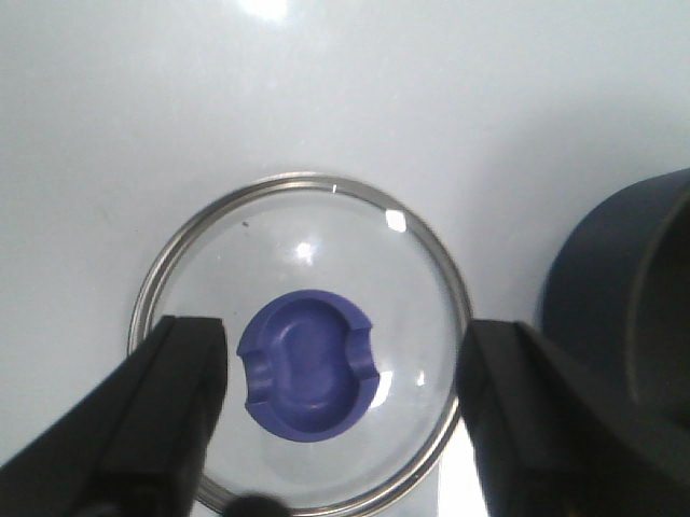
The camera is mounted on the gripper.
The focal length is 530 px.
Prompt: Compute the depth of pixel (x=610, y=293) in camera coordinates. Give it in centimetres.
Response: ~21.8 centimetres

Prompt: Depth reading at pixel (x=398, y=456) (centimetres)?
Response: ~26.9 centimetres

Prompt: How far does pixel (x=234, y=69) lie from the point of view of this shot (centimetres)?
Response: ~27.2 centimetres

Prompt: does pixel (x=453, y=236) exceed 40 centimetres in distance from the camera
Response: no

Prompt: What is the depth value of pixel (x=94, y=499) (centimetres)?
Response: ~6.9 centimetres

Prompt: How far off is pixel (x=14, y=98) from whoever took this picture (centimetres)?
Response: ~26.0 centimetres

